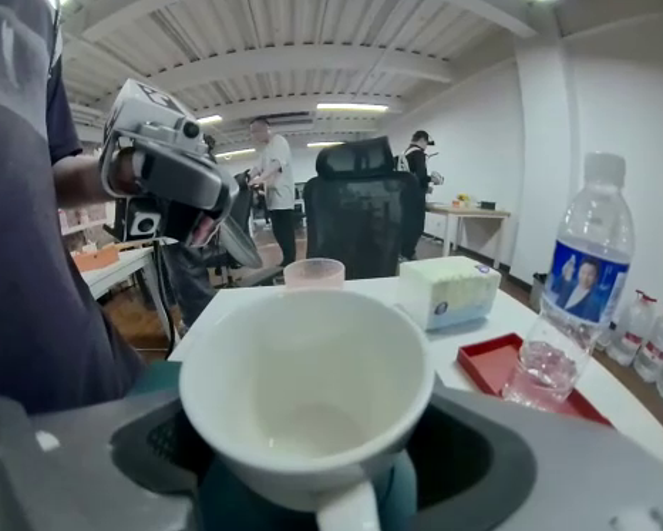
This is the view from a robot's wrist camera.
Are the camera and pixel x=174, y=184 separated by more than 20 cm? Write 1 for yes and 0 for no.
0

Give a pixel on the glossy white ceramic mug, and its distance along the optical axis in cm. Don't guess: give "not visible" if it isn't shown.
x=303, y=393, 11.1 cm

